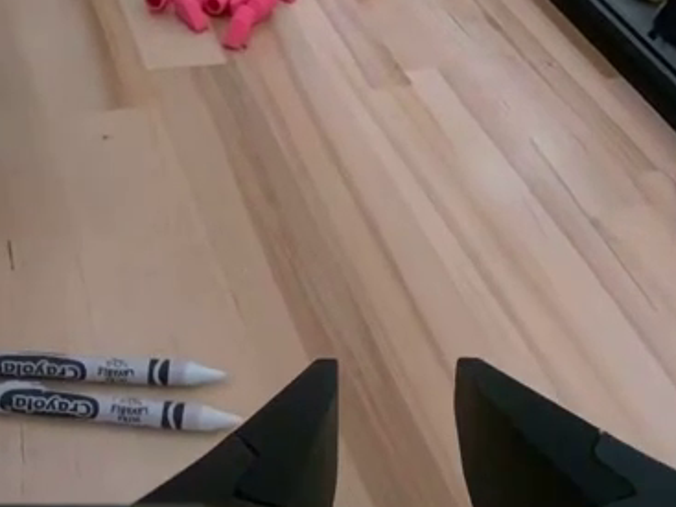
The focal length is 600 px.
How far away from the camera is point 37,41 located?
0.29 m

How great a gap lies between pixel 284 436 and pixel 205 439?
13.1cm

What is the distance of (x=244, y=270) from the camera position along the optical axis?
0.24 m

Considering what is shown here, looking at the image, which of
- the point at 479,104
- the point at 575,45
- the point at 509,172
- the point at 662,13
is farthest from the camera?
the point at 662,13

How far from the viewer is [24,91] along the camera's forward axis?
0.27 metres

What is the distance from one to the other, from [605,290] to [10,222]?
0.25 m

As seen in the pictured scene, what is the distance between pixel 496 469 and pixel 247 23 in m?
0.30

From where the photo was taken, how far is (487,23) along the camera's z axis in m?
0.40

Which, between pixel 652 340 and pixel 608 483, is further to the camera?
pixel 652 340

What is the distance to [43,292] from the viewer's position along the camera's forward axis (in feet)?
0.70

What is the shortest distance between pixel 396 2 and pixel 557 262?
0.21 meters

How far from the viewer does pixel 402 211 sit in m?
0.28

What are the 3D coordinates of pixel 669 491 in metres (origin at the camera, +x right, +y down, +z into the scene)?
(0.034, 0.024, 0.059)

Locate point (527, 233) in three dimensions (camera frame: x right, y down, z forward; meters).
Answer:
(0.091, -0.009, 0.284)

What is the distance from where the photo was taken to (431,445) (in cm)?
20.7

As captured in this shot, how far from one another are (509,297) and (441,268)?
32 mm

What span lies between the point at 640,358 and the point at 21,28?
1.076 feet

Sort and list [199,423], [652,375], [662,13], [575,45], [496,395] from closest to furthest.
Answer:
[496,395], [199,423], [652,375], [575,45], [662,13]

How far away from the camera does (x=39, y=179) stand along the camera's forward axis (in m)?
0.24

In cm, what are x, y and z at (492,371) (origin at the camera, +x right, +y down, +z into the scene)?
(2.6, 2.0, 9.9)

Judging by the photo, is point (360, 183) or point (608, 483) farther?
point (360, 183)

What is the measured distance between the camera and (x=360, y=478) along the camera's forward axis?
0.19 metres
